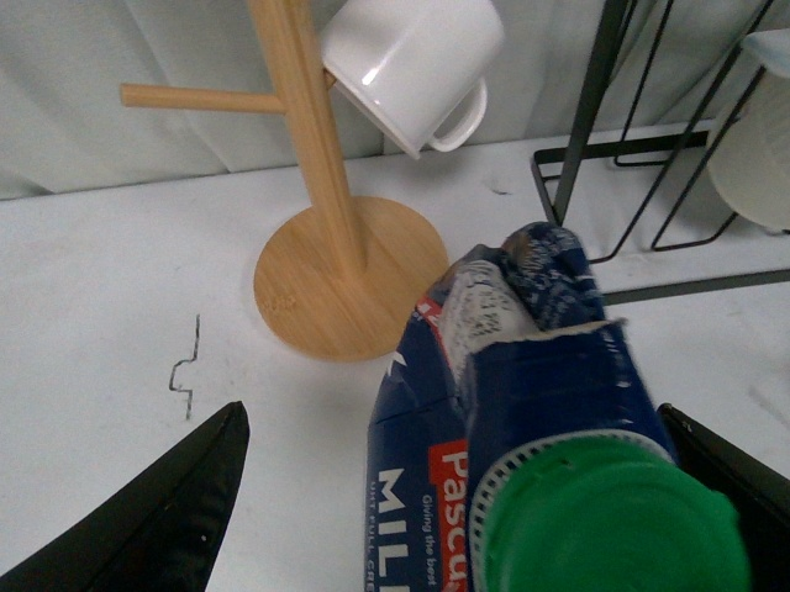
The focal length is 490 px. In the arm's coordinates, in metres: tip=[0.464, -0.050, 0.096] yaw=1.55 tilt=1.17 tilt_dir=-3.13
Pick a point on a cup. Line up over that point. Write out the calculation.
Cup: pixel (404, 58)
Going straight down, the gripper lands at: (438, 407)
Offset right in the picture ≈ -0.007 m
Offset up in the picture ≈ 0.156 m
Picture right, in the arm's axes = (cos(yaw), sin(yaw)) = (cos(1.55), sin(1.55)) = (0.021, 1.000)
Picture up, in the arm's axes = (-sin(yaw), cos(yaw)) = (-1.000, 0.021)
Move = offset right * picture right + offset up * picture up = -0.007 * (0.021, 1.000) + 0.156 * (-1.000, 0.021) = (-0.156, -0.004) m
Goal = tip + move = (0.464, -0.050) + (-0.156, -0.004) = (0.308, -0.054) m
Distance to move = sqrt((-0.156)^2 + (-0.004)^2) = 0.156 m
Lined up before moving (within 0.02 m)? 0.156 >= 0.02, so no
